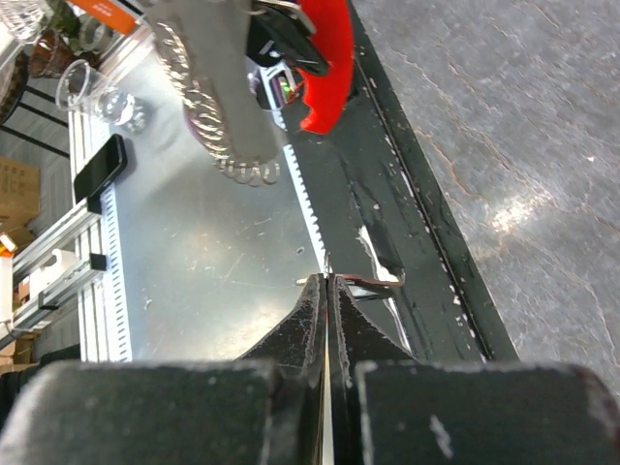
Input: Give the depth of the spot at column 587, row 189 relative to the camera. Reply in plain English.
Output: Estimated at 33.6 cm.
Input: Tell me how far into the scene the spot at column 587, row 54 sits, measured from the camera. Reply in plain English.
Output: I'd estimate 35.7 cm.
Input: The spot at column 573, row 345 is how far from the camera? Reply in plain English.
Output: The spot at column 573, row 345 sits about 32.0 cm away.
